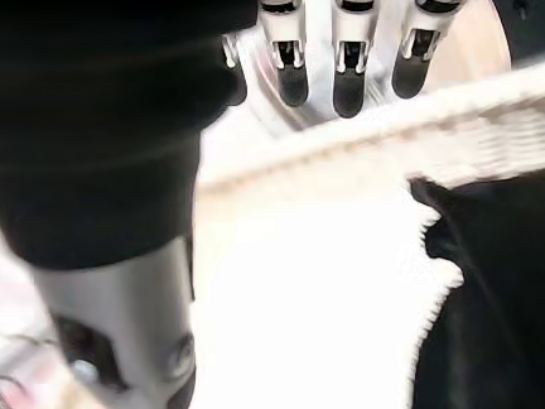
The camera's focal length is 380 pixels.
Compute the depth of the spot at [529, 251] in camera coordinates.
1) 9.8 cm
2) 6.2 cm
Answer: 1
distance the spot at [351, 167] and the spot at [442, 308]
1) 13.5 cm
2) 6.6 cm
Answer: 1
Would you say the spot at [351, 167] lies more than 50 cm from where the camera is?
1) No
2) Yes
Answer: 1
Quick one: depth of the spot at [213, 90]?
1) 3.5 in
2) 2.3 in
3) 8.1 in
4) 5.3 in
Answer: 2
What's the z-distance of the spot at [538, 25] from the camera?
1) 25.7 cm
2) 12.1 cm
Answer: 1
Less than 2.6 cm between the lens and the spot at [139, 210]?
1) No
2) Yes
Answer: 1
